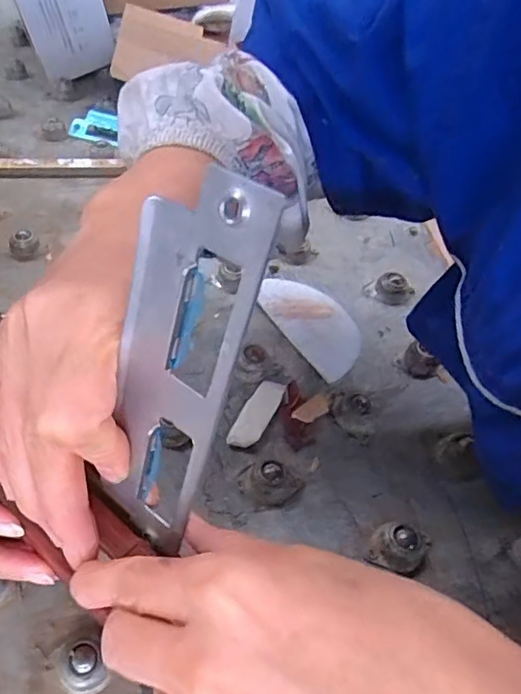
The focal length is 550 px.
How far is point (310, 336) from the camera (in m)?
0.45
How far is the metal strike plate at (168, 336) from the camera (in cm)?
16.8
